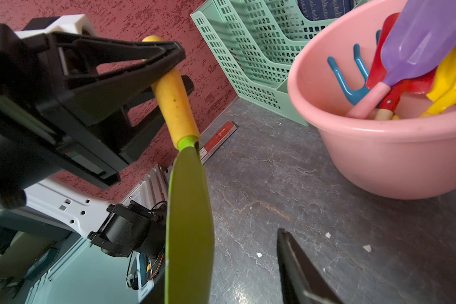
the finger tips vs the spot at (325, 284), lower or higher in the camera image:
higher
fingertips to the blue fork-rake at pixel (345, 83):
27.7 centimeters
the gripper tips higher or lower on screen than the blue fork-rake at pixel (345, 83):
lower
